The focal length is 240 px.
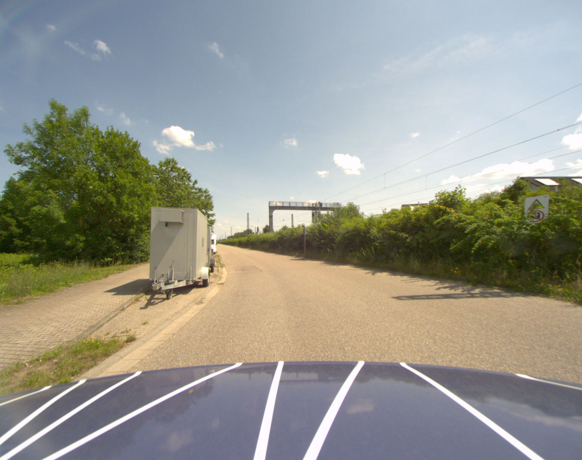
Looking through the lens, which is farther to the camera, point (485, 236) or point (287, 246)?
point (287, 246)

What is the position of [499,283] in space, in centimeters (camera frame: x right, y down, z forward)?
(586, 153, 687)

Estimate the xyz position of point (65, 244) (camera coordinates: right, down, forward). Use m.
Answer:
(-11.93, 0.79, 11.99)

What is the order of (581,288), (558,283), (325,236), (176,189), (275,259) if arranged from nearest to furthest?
1. (581,288)
2. (558,283)
3. (325,236)
4. (275,259)
5. (176,189)

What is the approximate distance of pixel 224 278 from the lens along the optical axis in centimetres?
1103

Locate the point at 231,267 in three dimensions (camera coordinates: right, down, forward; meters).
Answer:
(-4.12, 2.59, 15.98)

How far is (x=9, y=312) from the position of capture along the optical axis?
523 centimetres

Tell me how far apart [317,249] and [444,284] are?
39.5 ft

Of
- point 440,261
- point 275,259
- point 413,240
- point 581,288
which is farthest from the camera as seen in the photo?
point 275,259

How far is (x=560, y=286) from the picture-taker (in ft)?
19.4

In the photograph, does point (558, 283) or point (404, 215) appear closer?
point (558, 283)

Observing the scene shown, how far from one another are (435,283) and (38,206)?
742 inches

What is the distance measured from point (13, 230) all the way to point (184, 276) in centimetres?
3581

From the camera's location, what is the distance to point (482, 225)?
25.5ft

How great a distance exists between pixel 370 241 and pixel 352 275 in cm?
395

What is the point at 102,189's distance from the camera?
12.7 m

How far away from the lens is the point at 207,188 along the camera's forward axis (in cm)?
2796

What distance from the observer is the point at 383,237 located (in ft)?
41.6

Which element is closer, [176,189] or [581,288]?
[581,288]

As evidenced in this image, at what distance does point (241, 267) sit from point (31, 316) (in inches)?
444

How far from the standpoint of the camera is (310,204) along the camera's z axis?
50.8 metres

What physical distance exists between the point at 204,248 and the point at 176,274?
2302 mm

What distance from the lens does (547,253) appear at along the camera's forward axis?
22.0ft
